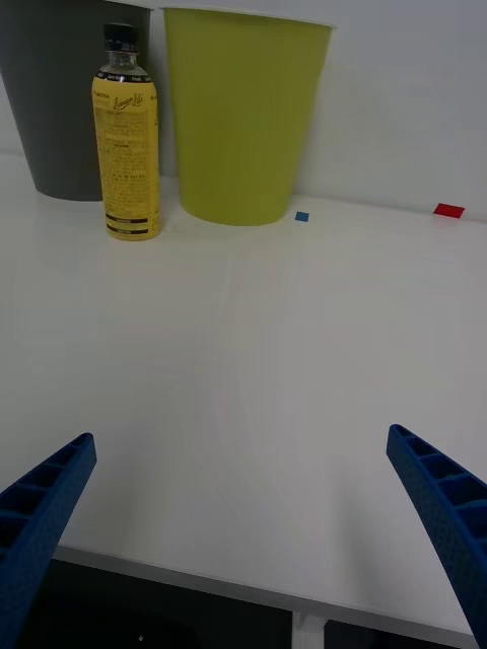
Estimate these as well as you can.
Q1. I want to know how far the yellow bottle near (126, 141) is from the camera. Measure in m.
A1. About 0.401 metres

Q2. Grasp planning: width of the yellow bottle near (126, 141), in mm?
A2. About 65 millimetres

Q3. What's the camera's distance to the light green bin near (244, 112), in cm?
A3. About 44.4 centimetres

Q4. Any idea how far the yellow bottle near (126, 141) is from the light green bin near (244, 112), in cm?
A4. About 13.8 centimetres

